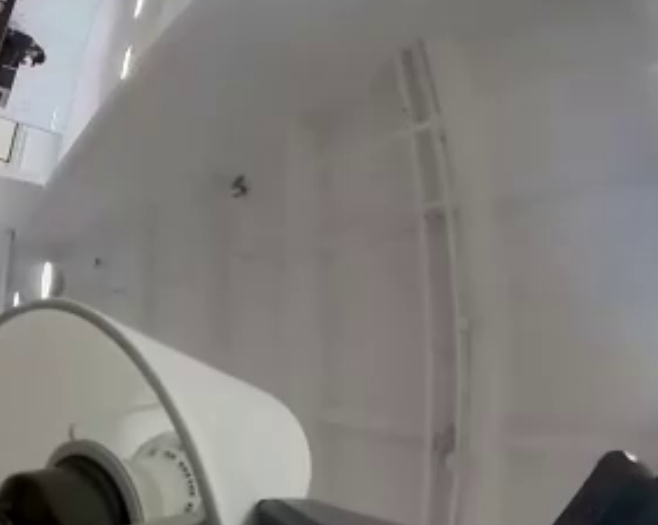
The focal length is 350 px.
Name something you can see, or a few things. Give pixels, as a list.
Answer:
- socket [82, 491]

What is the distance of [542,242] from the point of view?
2.126m

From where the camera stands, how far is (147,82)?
303.3cm

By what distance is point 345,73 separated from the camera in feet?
10.100

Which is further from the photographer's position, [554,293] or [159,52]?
[159,52]

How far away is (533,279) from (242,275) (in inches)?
93.18

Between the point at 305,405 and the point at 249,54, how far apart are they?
302.0 centimetres

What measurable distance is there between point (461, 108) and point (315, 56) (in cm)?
126.0

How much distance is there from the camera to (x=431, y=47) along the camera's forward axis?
9.117 ft

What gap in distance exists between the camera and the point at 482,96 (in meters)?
2.494

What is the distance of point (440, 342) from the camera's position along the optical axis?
2323mm

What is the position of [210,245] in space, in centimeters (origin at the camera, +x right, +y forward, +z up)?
(-120.9, 353.6, 20.9)

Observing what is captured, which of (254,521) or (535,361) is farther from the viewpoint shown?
(535,361)

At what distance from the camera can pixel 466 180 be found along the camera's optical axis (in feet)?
8.046

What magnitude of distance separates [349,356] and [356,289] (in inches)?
20.51

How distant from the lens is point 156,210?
157.21 inches

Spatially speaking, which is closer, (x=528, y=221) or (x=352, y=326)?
(x=528, y=221)

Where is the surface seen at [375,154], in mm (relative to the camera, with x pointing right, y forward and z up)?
(382, 2910, 860)
